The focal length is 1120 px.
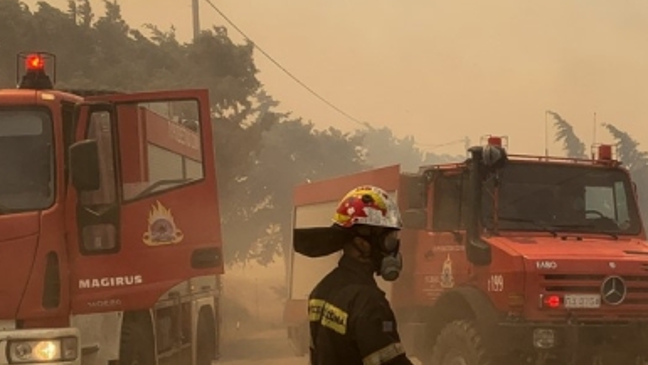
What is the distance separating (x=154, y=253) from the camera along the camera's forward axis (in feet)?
32.0

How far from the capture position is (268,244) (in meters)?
46.3

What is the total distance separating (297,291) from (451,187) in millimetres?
4876

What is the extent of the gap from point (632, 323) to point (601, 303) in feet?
1.28

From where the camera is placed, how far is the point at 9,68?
118 feet

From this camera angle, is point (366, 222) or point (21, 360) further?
point (21, 360)

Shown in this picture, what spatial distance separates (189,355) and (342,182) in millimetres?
3469

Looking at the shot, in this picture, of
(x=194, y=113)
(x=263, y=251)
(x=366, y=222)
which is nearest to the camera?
(x=366, y=222)

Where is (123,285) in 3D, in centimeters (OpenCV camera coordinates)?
(-167, 86, 932)

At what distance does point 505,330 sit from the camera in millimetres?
11098

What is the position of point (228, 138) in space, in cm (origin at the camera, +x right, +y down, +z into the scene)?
(-320, -145, 3759)

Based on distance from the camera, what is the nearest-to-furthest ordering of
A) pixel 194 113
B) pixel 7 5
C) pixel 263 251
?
pixel 194 113
pixel 7 5
pixel 263 251

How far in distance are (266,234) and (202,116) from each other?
36126mm

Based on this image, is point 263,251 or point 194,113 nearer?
point 194,113

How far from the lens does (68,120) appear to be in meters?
9.42

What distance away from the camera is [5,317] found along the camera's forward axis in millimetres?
8597

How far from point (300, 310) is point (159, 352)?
18.6ft

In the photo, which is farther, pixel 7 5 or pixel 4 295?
pixel 7 5

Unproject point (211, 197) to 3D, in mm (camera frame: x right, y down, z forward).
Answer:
(-1070, 147, 10645)

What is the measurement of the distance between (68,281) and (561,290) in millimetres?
4987

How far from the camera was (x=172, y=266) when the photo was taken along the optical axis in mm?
10070

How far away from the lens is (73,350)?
8.64 metres

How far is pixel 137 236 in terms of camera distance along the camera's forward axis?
962 cm
